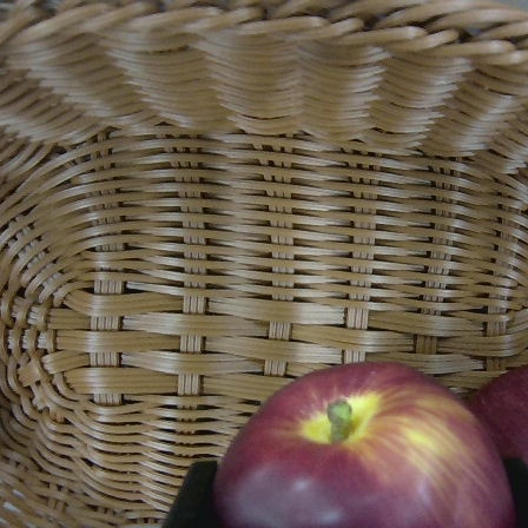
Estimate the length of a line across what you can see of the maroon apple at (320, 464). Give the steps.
True size: about 6.9 cm
Endpoints: (220, 464), (501, 464)
Apparent size = 501 - 220 = 281 px
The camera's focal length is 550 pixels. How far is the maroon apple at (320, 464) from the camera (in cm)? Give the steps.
Distance = focal length * true size / apparent size = 550 * 6.9 / 281 = 13.5 cm
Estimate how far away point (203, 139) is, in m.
0.202
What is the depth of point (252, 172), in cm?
20.4
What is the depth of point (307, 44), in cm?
15.0
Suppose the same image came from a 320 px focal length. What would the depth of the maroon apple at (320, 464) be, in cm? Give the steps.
Distance = focal length * true size / apparent size = 320 * 6.9 / 281 = 7.9 cm
